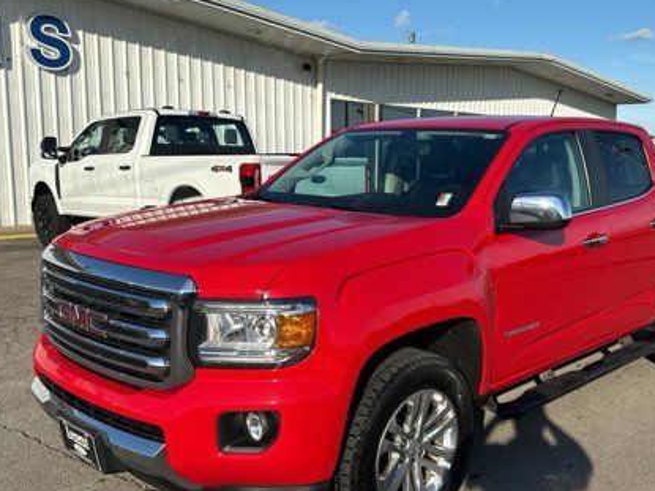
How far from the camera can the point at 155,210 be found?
405 cm

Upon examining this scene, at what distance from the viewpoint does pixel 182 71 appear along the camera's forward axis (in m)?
15.4

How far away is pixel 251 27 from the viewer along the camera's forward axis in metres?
15.6

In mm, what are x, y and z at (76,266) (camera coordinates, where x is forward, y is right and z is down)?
(3224, -1067, 90)

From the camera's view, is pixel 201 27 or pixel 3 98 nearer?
pixel 3 98

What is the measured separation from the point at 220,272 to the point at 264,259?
17 centimetres

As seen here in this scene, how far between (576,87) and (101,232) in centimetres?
2630

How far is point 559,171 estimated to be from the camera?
4.21 meters

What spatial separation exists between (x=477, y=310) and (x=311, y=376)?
990mm

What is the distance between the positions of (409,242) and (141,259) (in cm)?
111

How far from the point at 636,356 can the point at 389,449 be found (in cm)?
242

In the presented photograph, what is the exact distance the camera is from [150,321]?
2859 millimetres

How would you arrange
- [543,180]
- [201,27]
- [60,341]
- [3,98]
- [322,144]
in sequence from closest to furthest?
[60,341] → [543,180] → [322,144] → [3,98] → [201,27]

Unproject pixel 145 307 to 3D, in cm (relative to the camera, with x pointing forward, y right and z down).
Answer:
(286, -69, 24)

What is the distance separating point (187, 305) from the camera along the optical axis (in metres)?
2.75

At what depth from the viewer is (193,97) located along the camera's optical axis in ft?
51.4

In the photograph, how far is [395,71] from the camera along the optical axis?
1952 cm

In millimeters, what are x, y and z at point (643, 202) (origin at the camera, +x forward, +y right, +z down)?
(4716, 2089, -284)

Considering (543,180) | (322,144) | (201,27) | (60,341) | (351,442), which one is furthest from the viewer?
(201,27)

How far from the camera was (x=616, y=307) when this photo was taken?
4478mm

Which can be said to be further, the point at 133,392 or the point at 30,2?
the point at 30,2

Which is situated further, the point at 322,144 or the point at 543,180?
the point at 322,144

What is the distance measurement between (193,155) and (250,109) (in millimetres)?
7044
